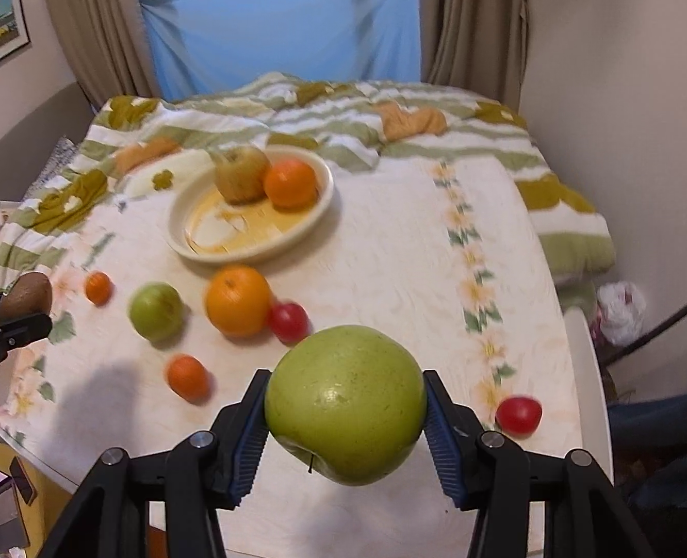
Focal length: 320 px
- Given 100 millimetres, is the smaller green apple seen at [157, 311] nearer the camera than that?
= no
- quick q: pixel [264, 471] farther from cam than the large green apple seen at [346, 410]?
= yes
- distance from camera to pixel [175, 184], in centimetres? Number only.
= 74.0
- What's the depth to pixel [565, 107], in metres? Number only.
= 0.747
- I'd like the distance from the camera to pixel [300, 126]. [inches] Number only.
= 35.6
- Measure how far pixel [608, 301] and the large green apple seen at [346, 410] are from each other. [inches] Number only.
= 30.5
